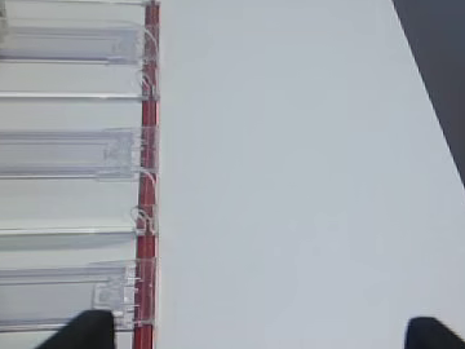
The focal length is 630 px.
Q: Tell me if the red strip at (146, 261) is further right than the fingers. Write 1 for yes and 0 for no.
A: 0
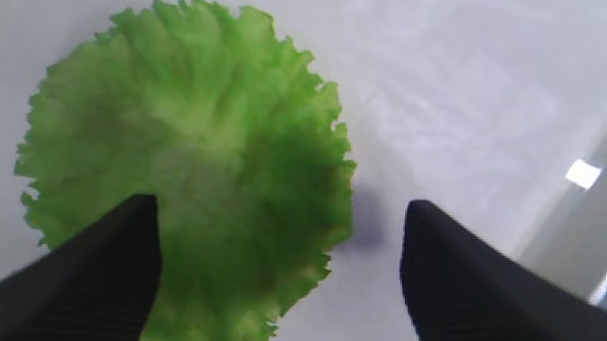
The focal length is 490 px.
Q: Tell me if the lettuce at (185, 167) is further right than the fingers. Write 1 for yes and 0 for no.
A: 0
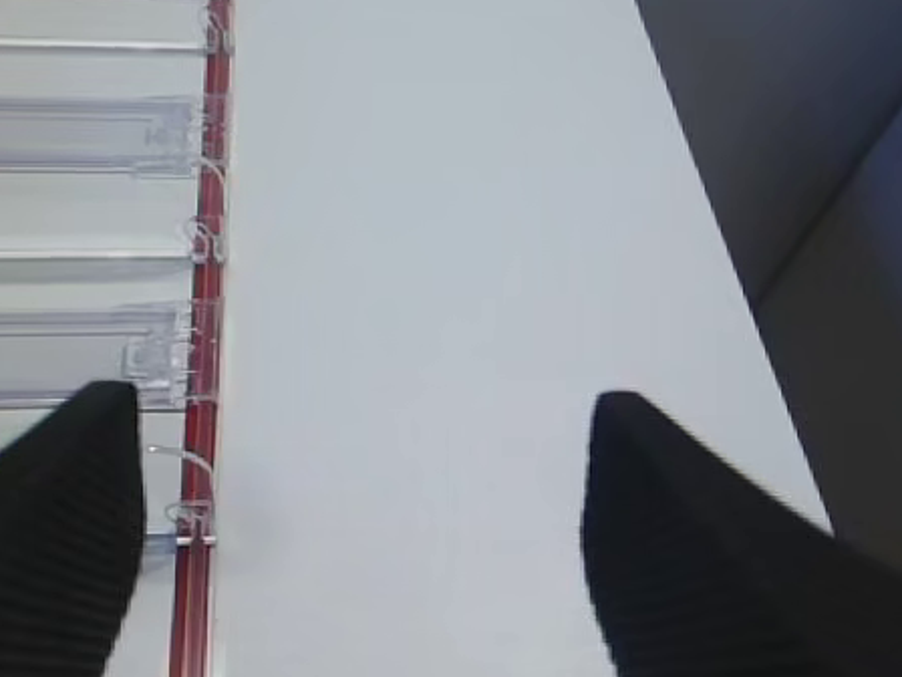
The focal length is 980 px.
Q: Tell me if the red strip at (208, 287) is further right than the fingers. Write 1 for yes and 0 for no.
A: 0
